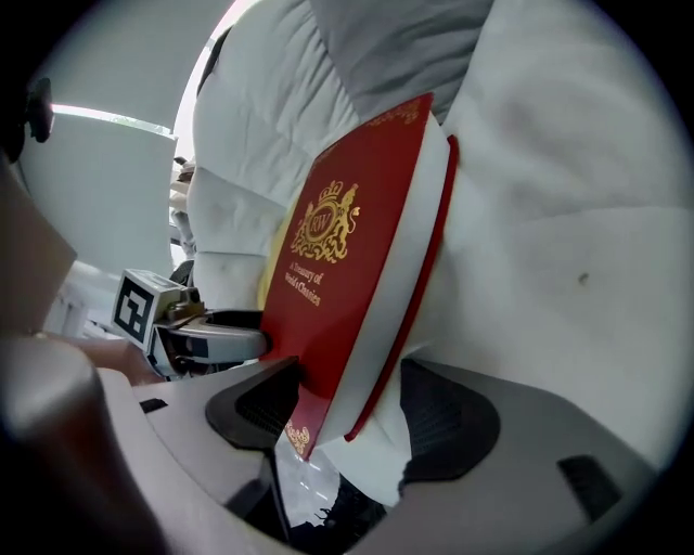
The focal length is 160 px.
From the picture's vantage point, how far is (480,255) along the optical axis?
6.9 cm

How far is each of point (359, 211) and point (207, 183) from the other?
0.47 m

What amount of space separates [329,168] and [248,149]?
0.885 feet

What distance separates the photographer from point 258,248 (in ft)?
1.24

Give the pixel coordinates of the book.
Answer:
(336, 271)

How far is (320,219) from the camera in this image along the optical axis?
0.12 m

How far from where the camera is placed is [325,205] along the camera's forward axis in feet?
0.40

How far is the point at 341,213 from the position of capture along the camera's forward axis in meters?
0.10

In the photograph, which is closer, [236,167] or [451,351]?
[451,351]

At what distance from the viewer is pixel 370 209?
0.08 meters

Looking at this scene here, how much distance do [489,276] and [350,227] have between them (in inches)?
3.01

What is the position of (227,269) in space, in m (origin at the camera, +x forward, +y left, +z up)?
(0.369, 0.315, 0.026)

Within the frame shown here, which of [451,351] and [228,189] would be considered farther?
[228,189]

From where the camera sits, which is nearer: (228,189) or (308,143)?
(308,143)

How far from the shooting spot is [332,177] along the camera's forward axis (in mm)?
128

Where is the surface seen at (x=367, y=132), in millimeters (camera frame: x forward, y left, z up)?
(98, -14, 110)

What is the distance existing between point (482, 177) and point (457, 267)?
2.17 inches

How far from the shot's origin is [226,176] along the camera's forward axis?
297mm
